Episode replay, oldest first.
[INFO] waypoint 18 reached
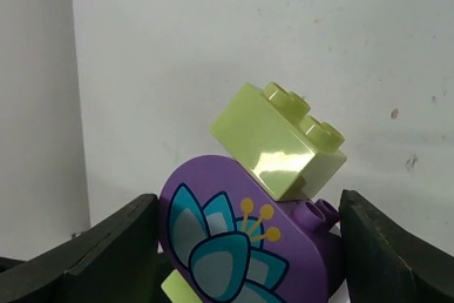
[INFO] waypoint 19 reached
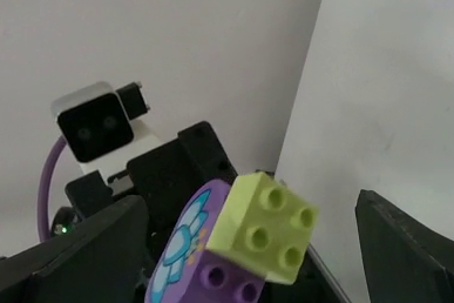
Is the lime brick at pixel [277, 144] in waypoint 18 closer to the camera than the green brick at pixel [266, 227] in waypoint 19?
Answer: yes
